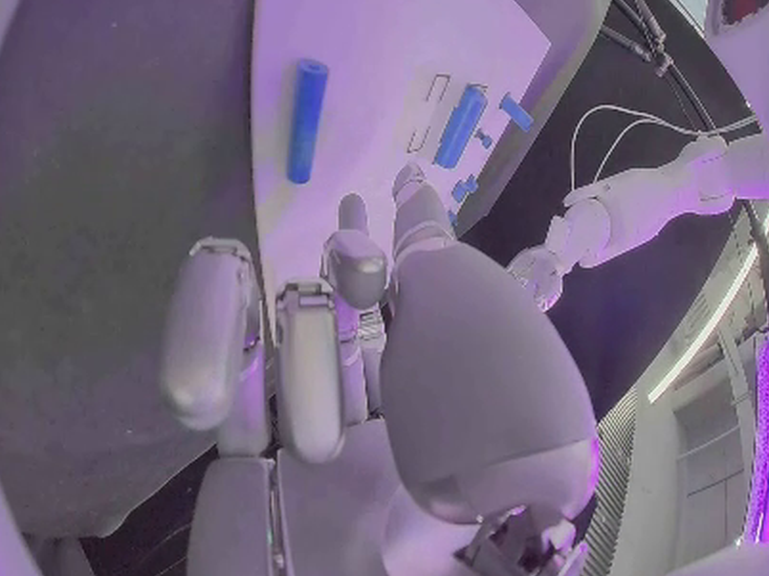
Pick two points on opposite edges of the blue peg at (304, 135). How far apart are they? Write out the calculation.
Real span ≈ 5.0 cm
Opposite edges: (300, 183), (313, 59)
Span in the image = √((313 − 300)² + (183 − 59)²) = 125 px
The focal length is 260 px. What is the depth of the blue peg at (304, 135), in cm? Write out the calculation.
Depth = focal length × real span ÷ span in the image = 260 × 5.0 ÷ 125 = 10.4 cm
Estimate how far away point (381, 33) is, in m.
0.118
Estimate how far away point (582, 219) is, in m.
0.355
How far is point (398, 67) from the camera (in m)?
0.143
